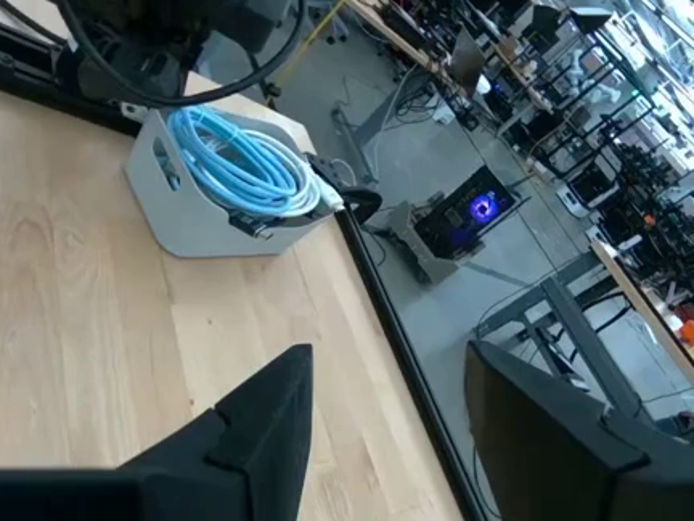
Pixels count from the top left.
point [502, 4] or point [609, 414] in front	Point [609, 414].
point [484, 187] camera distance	259 cm.
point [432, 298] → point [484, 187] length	65 cm.
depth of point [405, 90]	303 cm.
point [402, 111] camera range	336 cm.
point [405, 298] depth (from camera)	261 cm.
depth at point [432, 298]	281 cm.
